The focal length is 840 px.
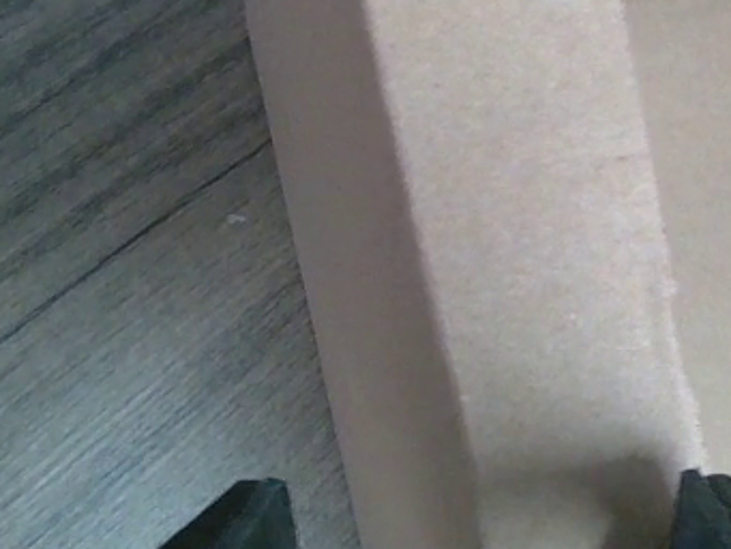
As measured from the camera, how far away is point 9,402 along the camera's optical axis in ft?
0.67

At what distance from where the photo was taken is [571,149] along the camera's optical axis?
9.0 centimetres

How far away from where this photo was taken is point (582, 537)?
0.303 ft

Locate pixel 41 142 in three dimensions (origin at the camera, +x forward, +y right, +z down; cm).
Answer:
(20.4, -7.4, -3.1)

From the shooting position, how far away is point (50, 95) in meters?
0.20

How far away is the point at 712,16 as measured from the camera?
0.24 metres

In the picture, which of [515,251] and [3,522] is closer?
[515,251]

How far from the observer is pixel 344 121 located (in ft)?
0.37

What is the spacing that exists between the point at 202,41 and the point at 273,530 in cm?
15.1

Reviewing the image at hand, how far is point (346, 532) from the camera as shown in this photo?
0.729 feet

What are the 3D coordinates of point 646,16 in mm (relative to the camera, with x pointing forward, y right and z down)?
(239, 84, -77)

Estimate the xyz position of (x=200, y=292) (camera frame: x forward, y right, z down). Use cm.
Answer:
(21.3, -4.0, 0.4)

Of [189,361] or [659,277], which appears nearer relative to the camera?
[659,277]

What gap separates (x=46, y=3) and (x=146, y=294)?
0.07 metres

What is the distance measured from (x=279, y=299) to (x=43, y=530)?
0.07 meters

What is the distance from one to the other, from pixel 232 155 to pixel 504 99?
0.13 metres

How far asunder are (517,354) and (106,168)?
14.4 centimetres

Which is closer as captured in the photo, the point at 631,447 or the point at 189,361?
the point at 631,447

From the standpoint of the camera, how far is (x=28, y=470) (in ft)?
0.67

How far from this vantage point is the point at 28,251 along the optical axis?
204 millimetres

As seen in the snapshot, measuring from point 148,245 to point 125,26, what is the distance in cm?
5.3
